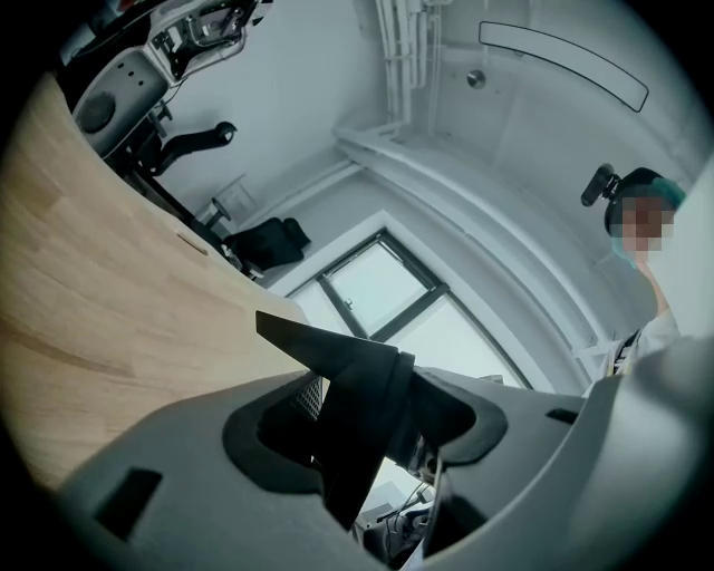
closest to cam between the surface at (x=302, y=191) and the surface at (x=450, y=347)? Return JSON.
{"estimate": "surface at (x=450, y=347)"}
Compare the surface at (x=359, y=331) with the surface at (x=234, y=375): which one is closer to the camera? Return JSON.
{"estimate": "surface at (x=234, y=375)"}
What's the range from the camera to the surface at (x=418, y=308)? I need it in meters. Return JSON.
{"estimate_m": 1.44}
In the actual world, the surface at (x=445, y=233) is how far from the surface at (x=234, y=375)? I need it in meters. Return JSON.
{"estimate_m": 1.65}
Please give distance of the surface at (x=359, y=331) from the surface at (x=450, y=347). I need it in meters. Return JSON.
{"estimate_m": 0.82}
distance from camera to the surface at (x=360, y=199)? I need it in meters. Return JSON.
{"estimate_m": 1.73}
